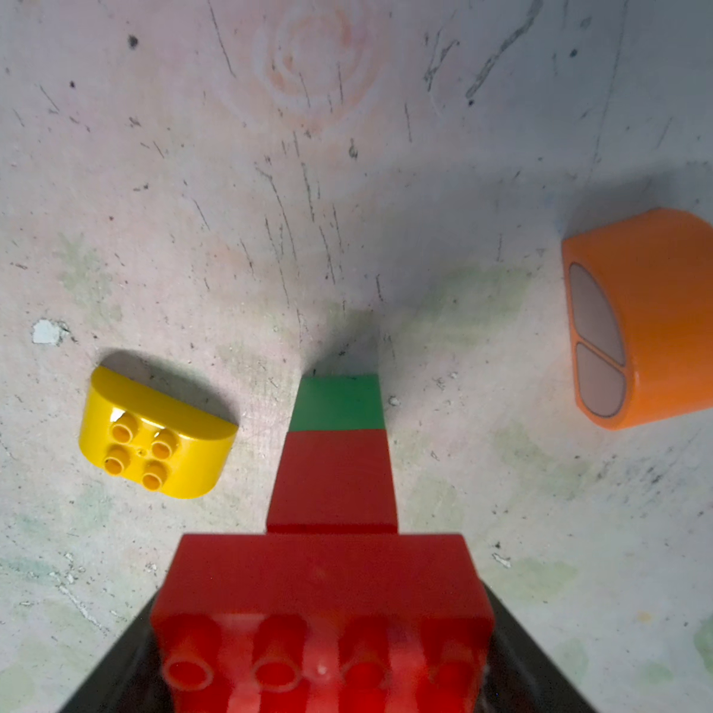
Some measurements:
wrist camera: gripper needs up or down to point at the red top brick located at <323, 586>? up
